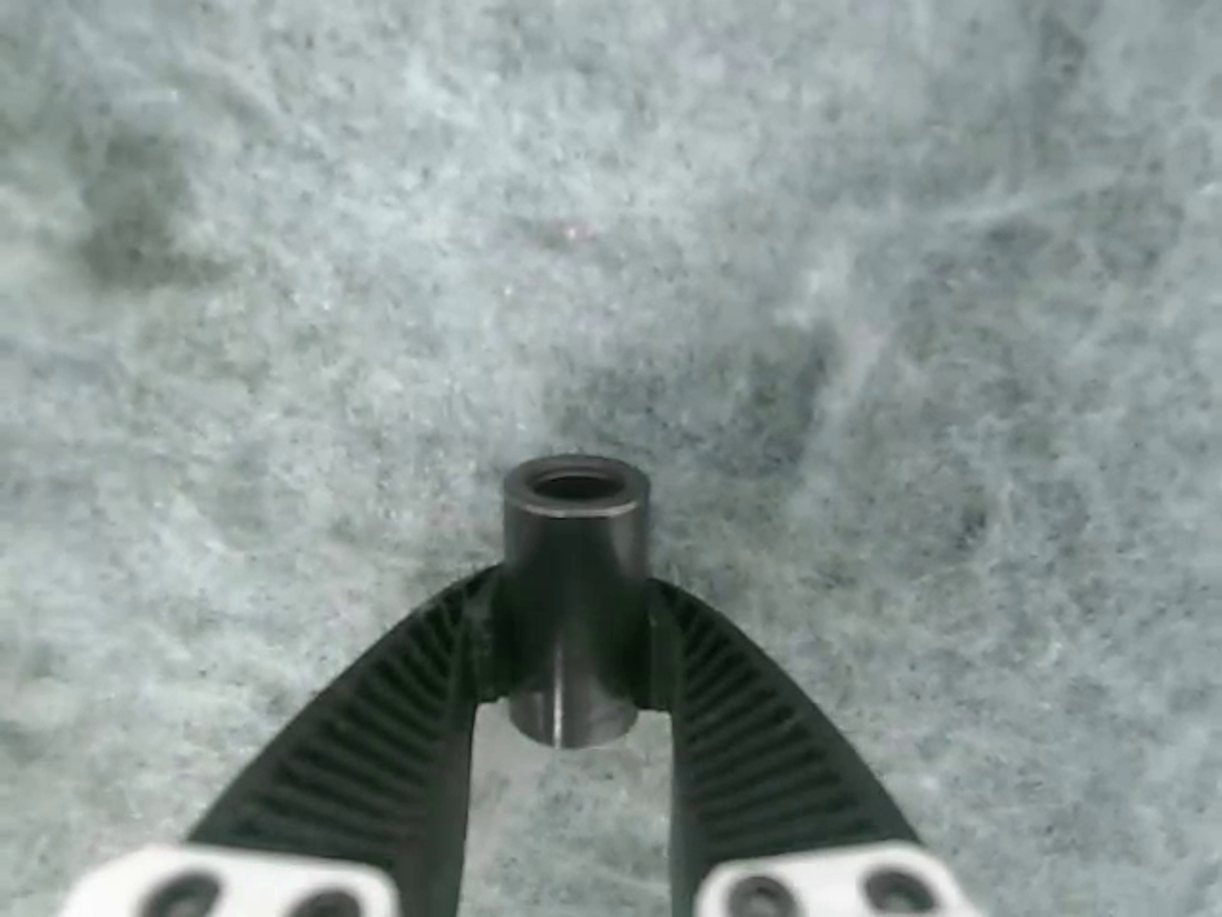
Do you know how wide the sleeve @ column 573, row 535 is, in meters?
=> From the image, the width of the sleeve @ column 573, row 535 is estimated at 0.019 m.
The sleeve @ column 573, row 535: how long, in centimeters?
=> Taking its longest dimension, the sleeve @ column 573, row 535 measures about 3.9 cm.
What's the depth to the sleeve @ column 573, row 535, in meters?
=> The range from the camera to the sleeve @ column 573, row 535 is 0.107 m.
